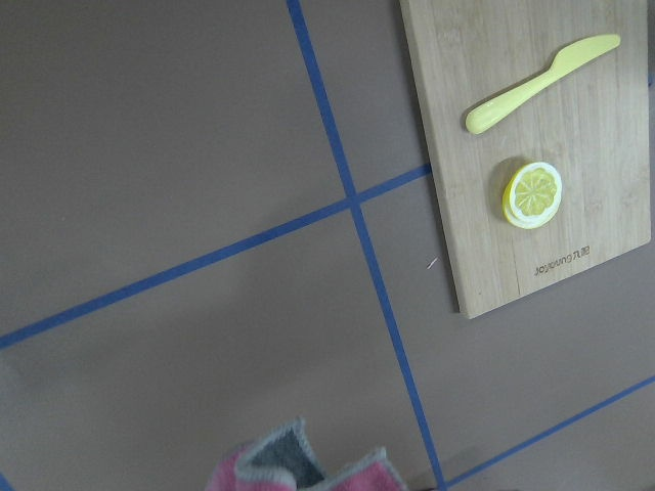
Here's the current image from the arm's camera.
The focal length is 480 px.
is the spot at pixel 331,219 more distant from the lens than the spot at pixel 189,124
Yep

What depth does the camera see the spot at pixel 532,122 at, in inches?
Maybe 17.8 inches.

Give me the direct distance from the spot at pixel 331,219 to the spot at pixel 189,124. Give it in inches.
Best guess: 5.8 inches.

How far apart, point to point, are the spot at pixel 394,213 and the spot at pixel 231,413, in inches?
Straight line: 10.2 inches.

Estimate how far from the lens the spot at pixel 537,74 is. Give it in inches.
The depth is 17.2 inches.

